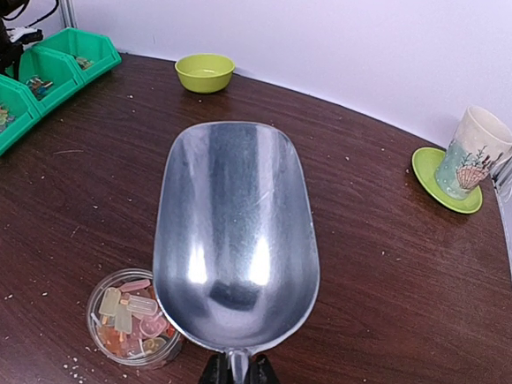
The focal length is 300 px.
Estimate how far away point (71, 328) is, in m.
0.264
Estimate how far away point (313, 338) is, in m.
0.277
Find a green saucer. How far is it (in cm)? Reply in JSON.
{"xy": [426, 159], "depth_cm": 45.4}
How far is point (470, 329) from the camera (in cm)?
27.5
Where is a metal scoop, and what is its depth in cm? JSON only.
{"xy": [236, 265], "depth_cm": 12.1}
